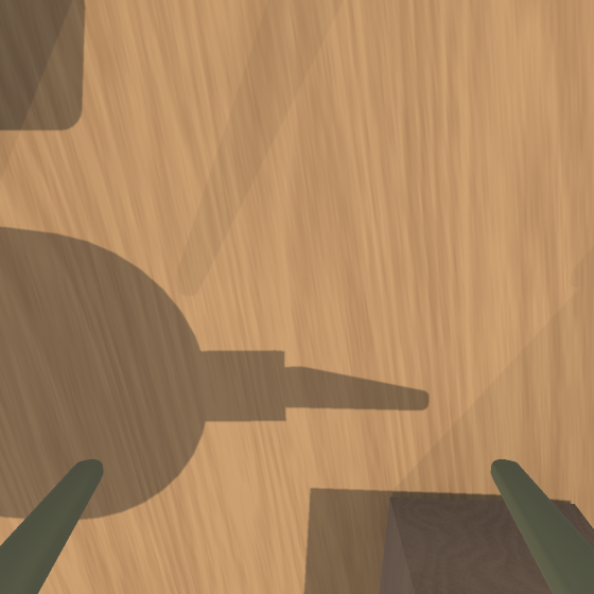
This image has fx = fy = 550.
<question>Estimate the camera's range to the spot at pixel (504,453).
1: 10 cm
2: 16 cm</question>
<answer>2: 16 cm</answer>
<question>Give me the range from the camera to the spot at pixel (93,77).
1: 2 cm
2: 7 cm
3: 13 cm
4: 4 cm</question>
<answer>3: 13 cm</answer>
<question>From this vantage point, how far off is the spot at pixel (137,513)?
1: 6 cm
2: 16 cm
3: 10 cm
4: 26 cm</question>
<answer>2: 16 cm</answer>
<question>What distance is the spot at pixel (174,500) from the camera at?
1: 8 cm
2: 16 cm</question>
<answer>2: 16 cm</answer>
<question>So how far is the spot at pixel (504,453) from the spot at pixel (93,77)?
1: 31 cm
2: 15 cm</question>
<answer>2: 15 cm</answer>
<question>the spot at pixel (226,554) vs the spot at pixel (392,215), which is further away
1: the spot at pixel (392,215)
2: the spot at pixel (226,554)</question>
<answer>2: the spot at pixel (226,554)</answer>
